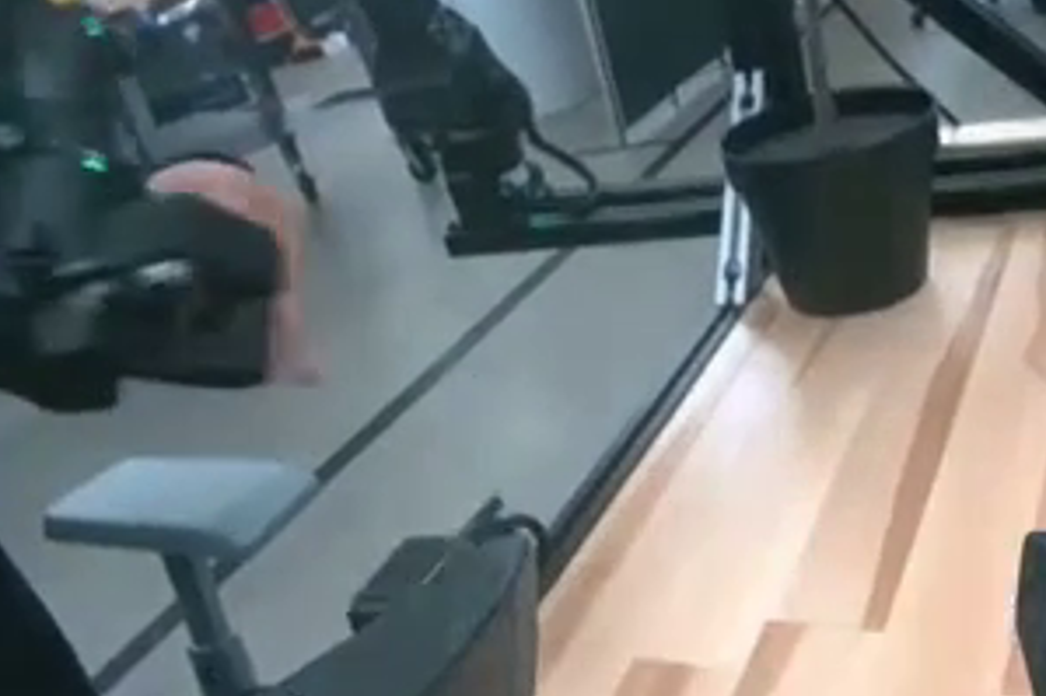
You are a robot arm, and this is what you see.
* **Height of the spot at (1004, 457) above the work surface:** 0.0 inches
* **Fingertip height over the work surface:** 8.1 inches
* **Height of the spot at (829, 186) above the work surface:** 3.0 inches
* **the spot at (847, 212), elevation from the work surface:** 2.4 inches
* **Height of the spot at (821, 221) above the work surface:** 2.3 inches
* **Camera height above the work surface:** 10.8 inches
